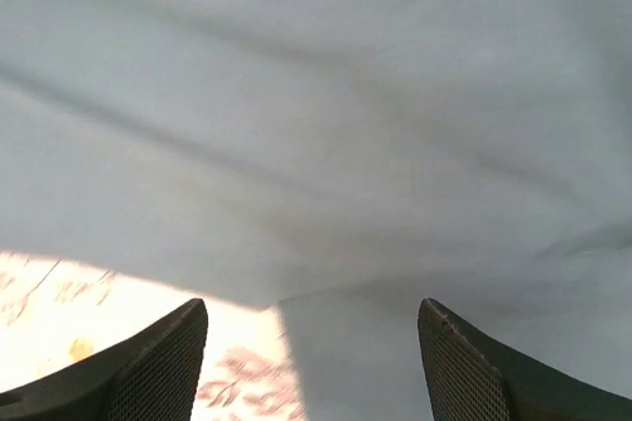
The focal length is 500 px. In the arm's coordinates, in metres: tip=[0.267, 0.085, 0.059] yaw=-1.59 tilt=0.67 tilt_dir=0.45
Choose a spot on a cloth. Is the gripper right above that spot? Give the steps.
Cloth: pixel (333, 132)
Going straight down, the gripper lands at: (356, 261)
Offset right in the image ≈ -0.009 m
Offset up in the image ≈ 0.050 m
Image right, in the arm's axes = (cos(yaw), sin(yaw)) = (cos(-1.59), sin(-1.59)) = (-0.019, -1.000)
Image up, in the arm's axes = (-sin(yaw), cos(yaw)) = (1.000, -0.019)
Move = offset right · image right + offset up · image up = -0.009 · (-0.019, -1.000) + 0.050 · (1.000, -0.019) = (0.050, 0.008) m
New position = tip + move = (0.267, 0.085) + (0.050, 0.008) = (0.317, 0.093) m
Length of the move = √(0.050² + 0.008²) = 0.051 m
Lined up (within 0.02 m)? 0.051 ≥ 0.02, so no
